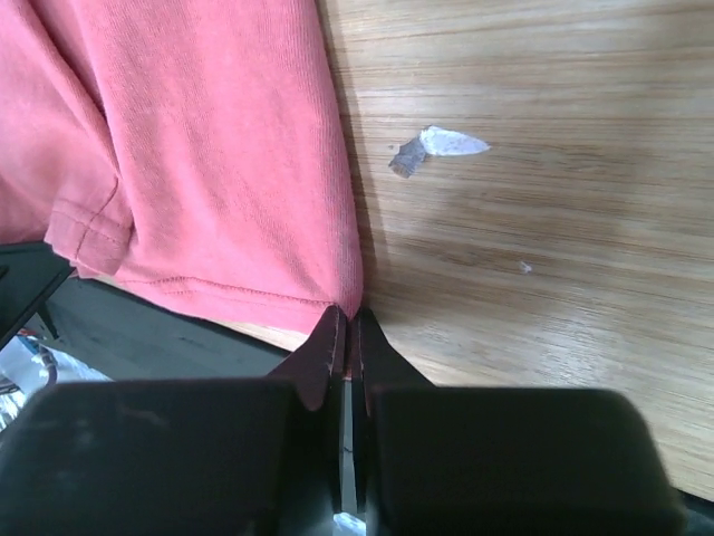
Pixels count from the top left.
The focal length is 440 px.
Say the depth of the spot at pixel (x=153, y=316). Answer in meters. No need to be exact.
0.25
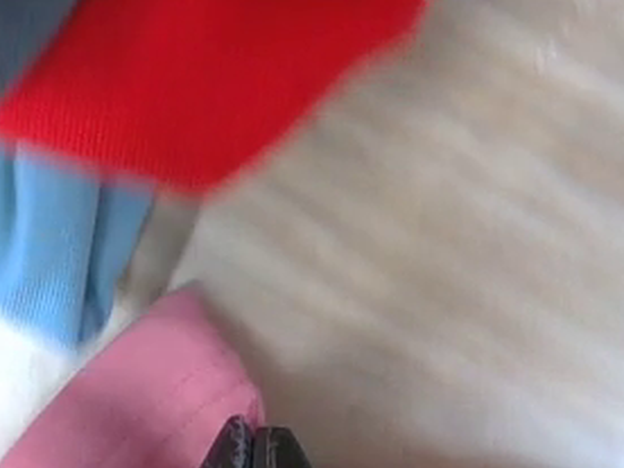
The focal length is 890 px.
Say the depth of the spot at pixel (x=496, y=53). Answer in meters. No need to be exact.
0.15
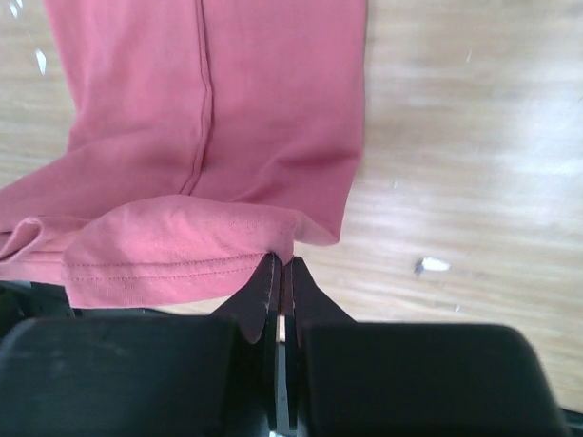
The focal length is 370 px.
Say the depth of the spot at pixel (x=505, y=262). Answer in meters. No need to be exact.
0.24
